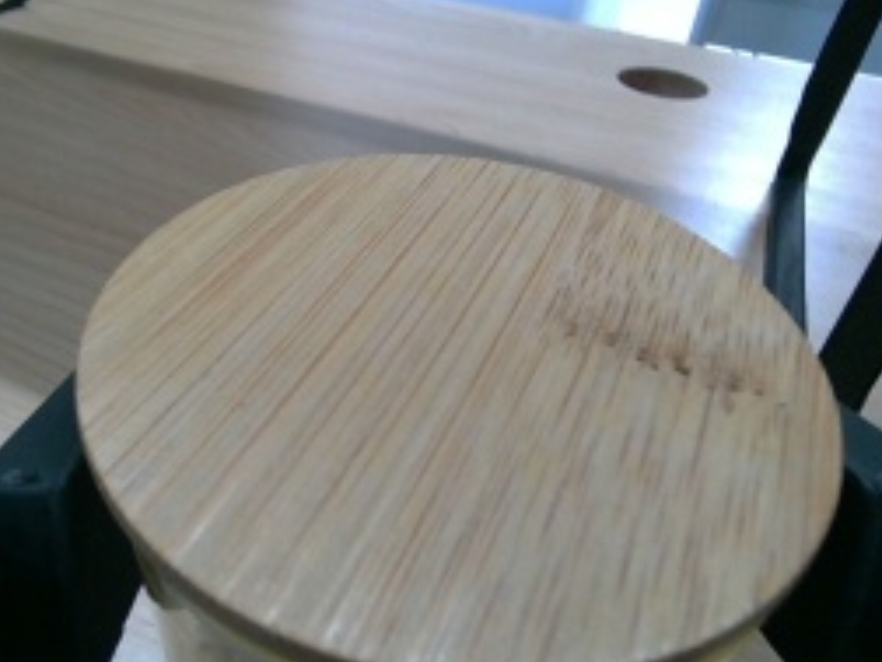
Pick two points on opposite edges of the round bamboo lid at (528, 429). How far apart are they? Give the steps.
Actual size ≈ 5.4 cm
Edges: (82, 429), (838, 429)
Size in pixels = 838 - 82 = 756 px
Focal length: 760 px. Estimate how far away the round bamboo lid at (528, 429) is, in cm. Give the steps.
Depth = focal length * actual size / size in pixels = 760 * 5.4 / 756 = 5.4 cm
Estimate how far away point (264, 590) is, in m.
0.044
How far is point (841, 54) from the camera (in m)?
0.299
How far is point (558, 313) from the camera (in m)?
0.062
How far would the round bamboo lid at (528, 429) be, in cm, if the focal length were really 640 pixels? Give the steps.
Depth = focal length * actual size / size in pixels = 640 * 5.4 / 756 = 4.6 cm
